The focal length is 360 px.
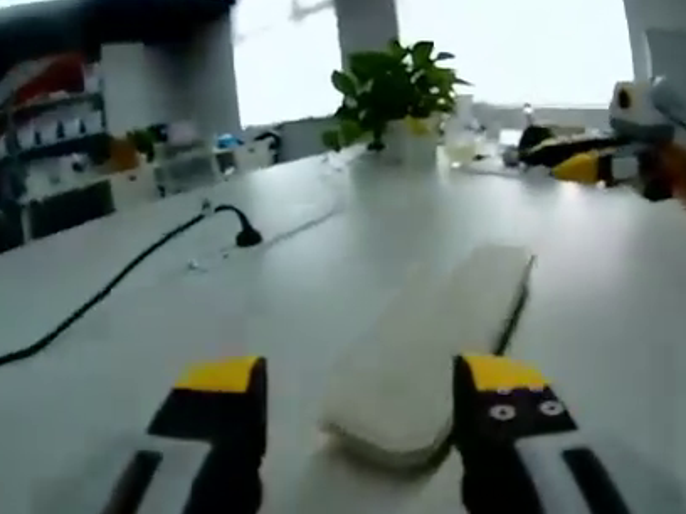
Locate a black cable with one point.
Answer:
[73,316]

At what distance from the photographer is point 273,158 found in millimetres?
3450

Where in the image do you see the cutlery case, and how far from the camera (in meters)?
[429, 343], 0.217 meters

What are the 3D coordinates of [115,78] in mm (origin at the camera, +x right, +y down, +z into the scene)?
(-3275, -2344, 3712)

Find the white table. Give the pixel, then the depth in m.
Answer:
(152, 360), 0.248 m

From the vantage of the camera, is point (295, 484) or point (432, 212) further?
point (432, 212)

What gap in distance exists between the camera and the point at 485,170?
0.77 metres

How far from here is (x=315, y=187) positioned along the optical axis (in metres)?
0.81

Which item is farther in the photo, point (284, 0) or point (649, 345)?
point (284, 0)

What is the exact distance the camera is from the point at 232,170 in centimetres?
310.4

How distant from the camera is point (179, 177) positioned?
2.66 meters

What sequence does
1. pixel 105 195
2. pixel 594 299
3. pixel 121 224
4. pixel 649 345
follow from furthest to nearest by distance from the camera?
pixel 105 195 → pixel 121 224 → pixel 594 299 → pixel 649 345

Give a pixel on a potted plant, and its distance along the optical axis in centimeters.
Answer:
(392, 99), 93.0 centimeters

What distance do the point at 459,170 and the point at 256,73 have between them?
12.041 ft

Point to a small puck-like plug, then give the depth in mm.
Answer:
[248,237], 472 mm

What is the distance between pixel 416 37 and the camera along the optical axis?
2.39m

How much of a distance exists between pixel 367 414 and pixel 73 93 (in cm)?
525.7

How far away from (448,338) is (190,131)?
3.61 metres

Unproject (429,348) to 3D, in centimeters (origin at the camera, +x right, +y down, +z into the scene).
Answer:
(5.3, 5.9, 21.2)

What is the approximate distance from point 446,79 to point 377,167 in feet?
1.09

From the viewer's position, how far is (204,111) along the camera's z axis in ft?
14.68

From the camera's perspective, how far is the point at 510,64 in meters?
2.03
